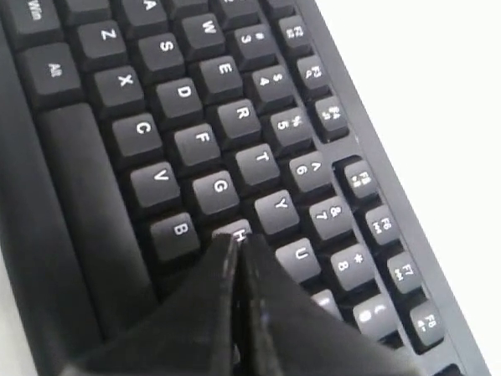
> Gripper aimed at the keyboard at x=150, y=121, within 2.6 centimetres? Yes or no?
no
